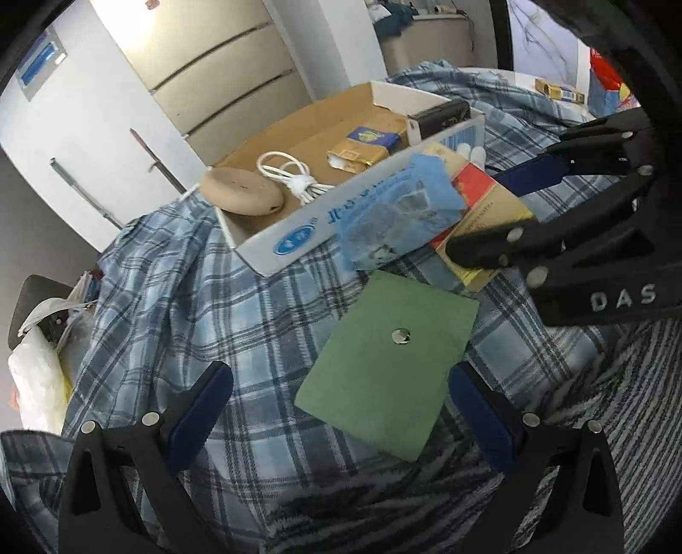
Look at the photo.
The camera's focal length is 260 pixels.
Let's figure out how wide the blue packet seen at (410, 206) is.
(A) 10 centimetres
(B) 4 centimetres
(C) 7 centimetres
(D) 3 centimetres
(B) 4 centimetres
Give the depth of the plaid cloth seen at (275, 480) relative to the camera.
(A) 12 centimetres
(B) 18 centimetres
(A) 12 centimetres
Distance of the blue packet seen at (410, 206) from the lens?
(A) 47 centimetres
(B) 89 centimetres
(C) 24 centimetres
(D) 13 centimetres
(D) 13 centimetres
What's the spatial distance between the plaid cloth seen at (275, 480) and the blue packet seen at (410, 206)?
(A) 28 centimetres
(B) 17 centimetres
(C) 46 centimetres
(B) 17 centimetres
